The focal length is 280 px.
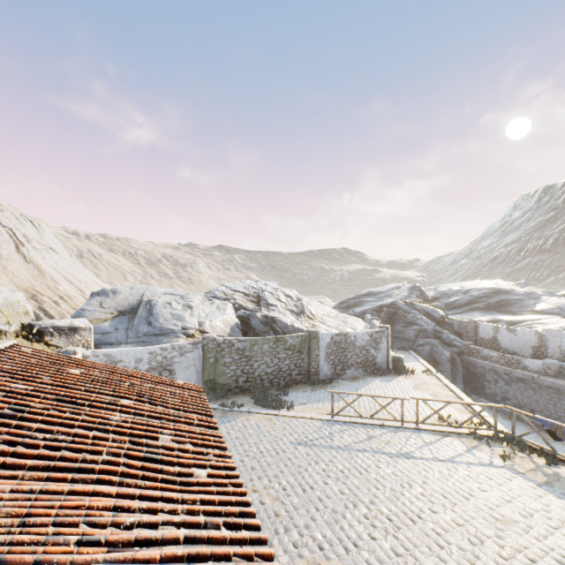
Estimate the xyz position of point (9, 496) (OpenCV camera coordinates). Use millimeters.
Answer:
(-2384, 1868, 2465)

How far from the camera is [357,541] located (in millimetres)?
6453

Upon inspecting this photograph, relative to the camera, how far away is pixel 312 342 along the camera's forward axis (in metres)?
17.3

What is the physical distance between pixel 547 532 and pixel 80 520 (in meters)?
9.95

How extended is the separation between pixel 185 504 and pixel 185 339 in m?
13.0

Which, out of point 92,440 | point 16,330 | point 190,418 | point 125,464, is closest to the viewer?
point 125,464

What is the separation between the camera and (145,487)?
10.3ft

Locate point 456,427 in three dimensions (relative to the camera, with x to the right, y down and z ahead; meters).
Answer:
(7.27, 6.06, 11.78)

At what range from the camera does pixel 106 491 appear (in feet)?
9.44

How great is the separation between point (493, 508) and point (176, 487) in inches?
347

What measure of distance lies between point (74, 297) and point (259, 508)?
3386cm

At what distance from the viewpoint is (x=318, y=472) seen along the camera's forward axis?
886cm

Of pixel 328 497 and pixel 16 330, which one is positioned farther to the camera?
pixel 16 330

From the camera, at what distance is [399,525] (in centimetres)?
690

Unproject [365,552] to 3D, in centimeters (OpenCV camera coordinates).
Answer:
(181, 591, 620)

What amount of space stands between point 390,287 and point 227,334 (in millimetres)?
27469

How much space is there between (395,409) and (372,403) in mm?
1132

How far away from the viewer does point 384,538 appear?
6551mm

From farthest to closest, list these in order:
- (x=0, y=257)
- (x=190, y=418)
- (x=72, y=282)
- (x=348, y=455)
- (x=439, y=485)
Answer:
(x=72, y=282)
(x=0, y=257)
(x=348, y=455)
(x=439, y=485)
(x=190, y=418)

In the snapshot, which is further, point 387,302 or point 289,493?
point 387,302

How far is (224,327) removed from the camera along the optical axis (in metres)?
18.1

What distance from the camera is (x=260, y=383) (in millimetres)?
16078

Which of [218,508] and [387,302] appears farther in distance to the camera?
[387,302]
